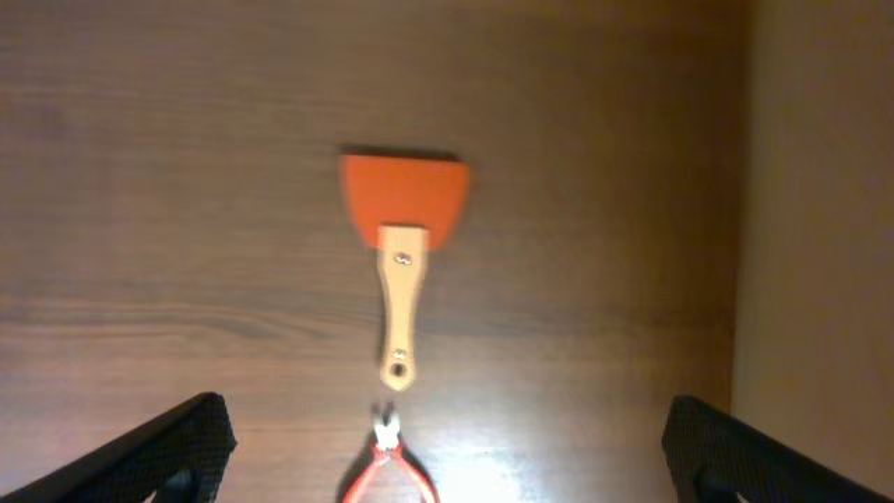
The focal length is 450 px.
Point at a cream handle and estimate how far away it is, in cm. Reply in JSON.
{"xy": [401, 242], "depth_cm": 35.3}
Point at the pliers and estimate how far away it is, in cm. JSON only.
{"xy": [386, 446], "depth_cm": 36.2}
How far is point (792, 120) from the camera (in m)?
0.391
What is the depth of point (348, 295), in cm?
36.4
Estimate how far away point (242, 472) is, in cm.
35.4
